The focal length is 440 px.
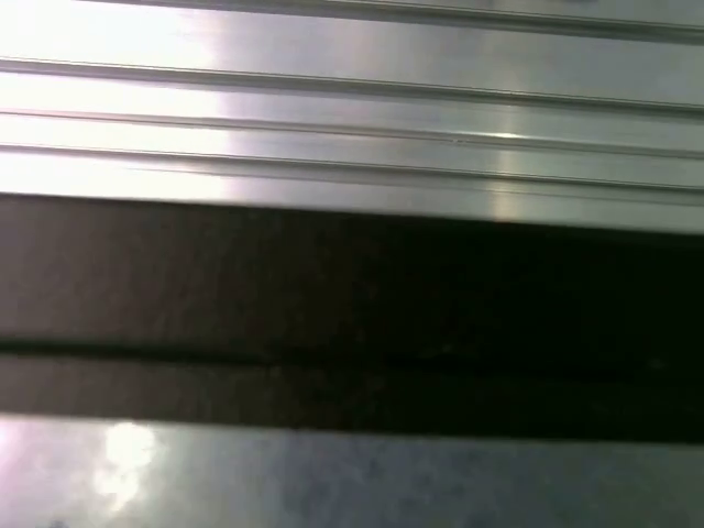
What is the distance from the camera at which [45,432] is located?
16.9cm

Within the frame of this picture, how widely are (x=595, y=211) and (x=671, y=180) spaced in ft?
0.133

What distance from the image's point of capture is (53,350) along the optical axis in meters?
0.177

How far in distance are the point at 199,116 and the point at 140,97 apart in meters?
0.028

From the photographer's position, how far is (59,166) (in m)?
0.197

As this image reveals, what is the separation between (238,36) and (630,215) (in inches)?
7.94

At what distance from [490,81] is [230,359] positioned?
171 mm

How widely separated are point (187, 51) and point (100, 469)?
183mm

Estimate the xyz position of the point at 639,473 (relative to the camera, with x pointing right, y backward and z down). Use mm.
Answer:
(116, -172, 81)

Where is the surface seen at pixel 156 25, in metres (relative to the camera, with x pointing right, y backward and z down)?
(-0.090, -0.200, -0.113)

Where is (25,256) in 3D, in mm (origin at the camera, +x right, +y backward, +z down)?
(-140, -186, -6)

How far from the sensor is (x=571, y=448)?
0.173 m

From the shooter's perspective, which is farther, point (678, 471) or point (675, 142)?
point (675, 142)

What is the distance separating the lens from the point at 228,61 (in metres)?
0.200

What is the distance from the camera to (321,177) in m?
0.203

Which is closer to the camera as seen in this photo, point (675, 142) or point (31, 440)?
point (31, 440)

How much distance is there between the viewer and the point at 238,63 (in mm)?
200

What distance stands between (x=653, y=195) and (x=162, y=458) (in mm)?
246

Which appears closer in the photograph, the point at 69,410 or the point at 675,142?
the point at 69,410

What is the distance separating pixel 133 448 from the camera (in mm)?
169

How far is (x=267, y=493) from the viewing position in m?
0.166
